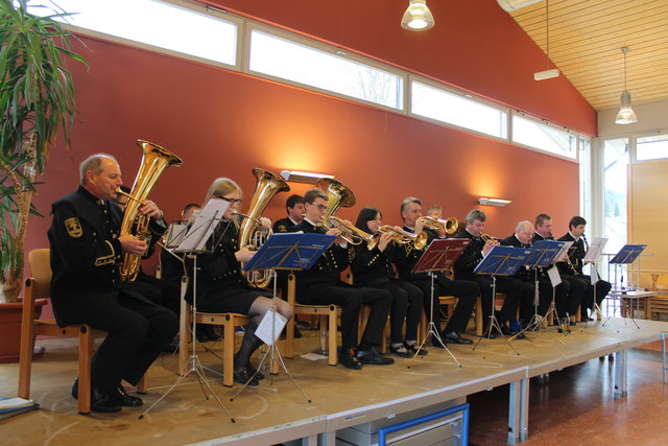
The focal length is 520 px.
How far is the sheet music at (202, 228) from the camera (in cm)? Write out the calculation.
Edges: (220, 198), (187, 252)
True size: about 33.2 cm
Size in the image = sqrt((220 - 187)^2 + (252 - 198)^2) = 63 px
Distance from the camera = focal length * true size / size in the image = 520 * 33.2 / 63 = 274.0 cm
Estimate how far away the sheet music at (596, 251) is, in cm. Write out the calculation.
Edges: (601, 237), (589, 262)
True size: about 32.5 cm
Size in the image = sqrt((601 - 589)^2 + (262 - 237)^2) = 28 px
Distance from the camera = focal length * true size / size in the image = 520 * 32.5 / 28 = 603.6 cm
